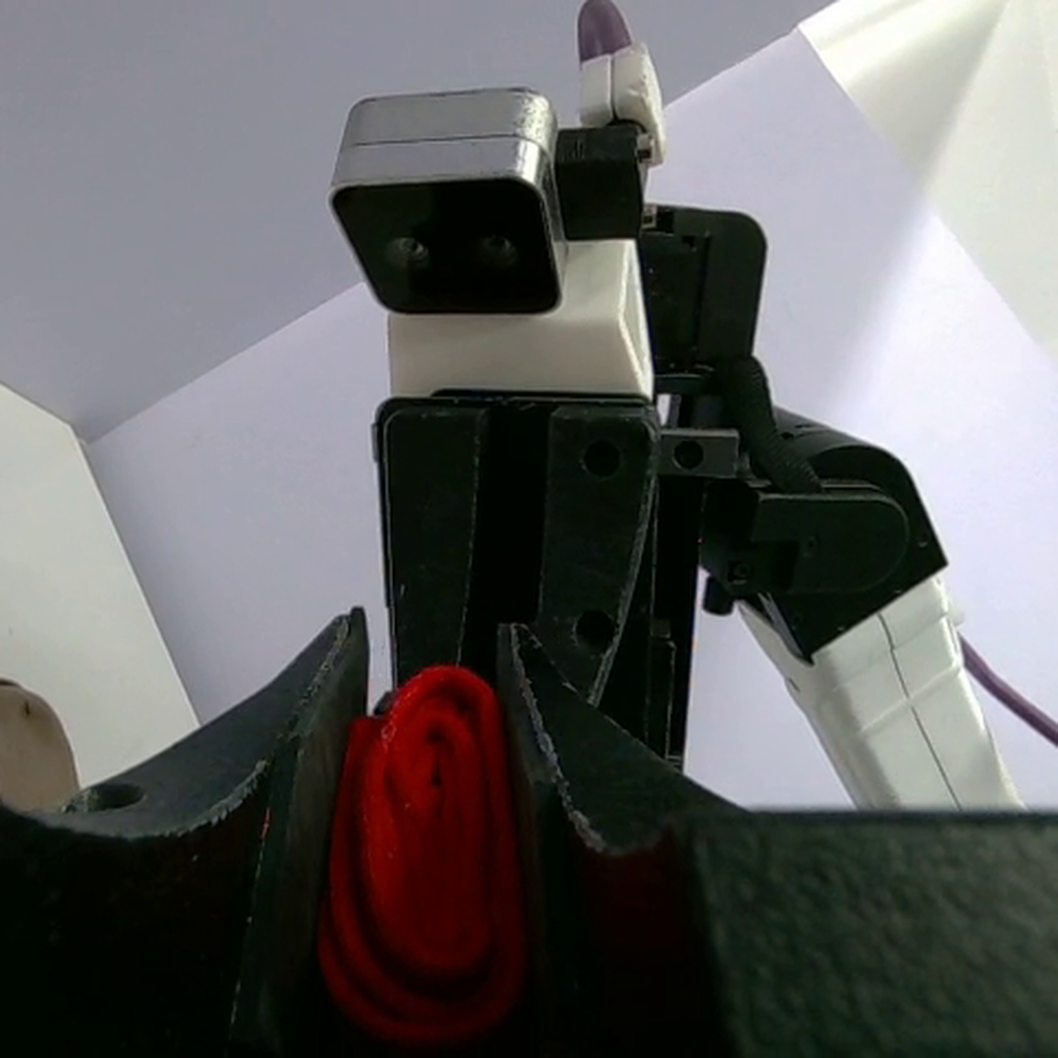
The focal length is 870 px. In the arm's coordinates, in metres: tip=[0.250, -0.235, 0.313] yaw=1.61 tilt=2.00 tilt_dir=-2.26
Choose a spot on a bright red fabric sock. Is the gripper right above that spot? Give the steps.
Bright red fabric sock: pixel (424, 913)
Where the gripper would land: left of the picture
Offset right in the picture ≈ 0.024 m
Offset up in the picture ≈ -0.052 m
Picture right, in the arm's axes = (cos(yaw), sin(yaw)) = (cos(1.61), sin(1.61)) = (-0.039, 0.999)
Picture up, in the arm's axes = (-sin(yaw), cos(yaw)) = (-0.999, -0.039)
Move = offset right * picture right + offset up * picture up = 0.024 * (-0.039, 0.999) + (-0.052) * (-0.999, -0.039) = (0.051, 0.026) m
Goal = tip + move = (0.250, -0.235) + (0.051, 0.026) = (0.301, -0.209) m
Distance to move = sqrt(0.051^2 + 0.026^2) = 0.057 m
Lined up (within 0.02 m)? 0.057 >= 0.02, so no
